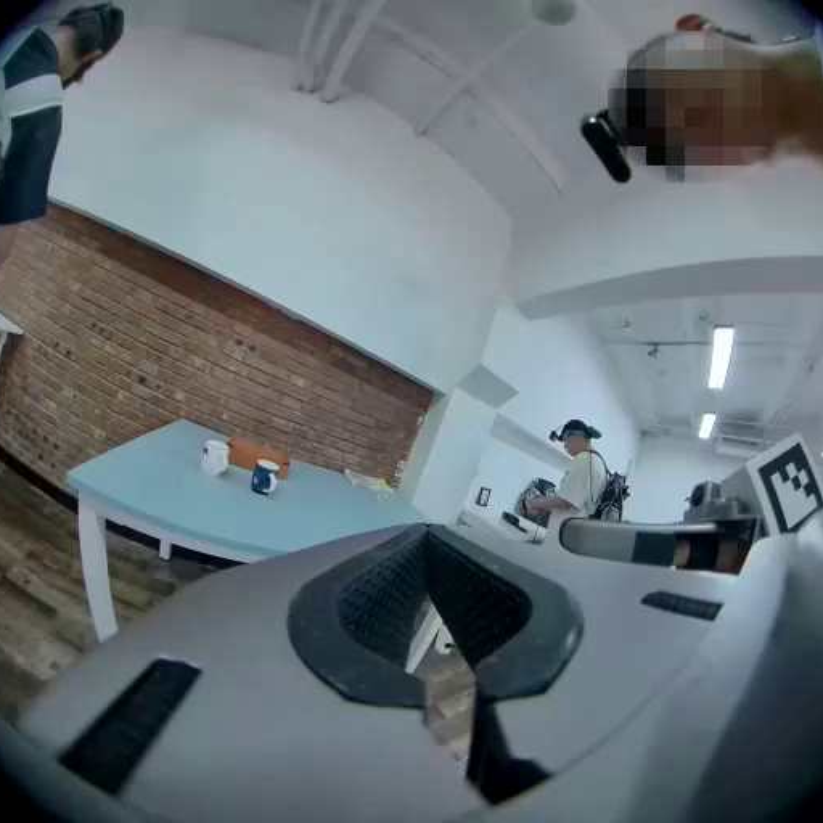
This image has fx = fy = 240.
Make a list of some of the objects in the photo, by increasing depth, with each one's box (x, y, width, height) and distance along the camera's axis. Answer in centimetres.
1. white mug: [201, 440, 29, 37]; 57.8 cm
2. dark blue mug: [251, 460, 29, 35]; 63.8 cm
3. brown box: [228, 437, 63, 42]; 75.4 cm

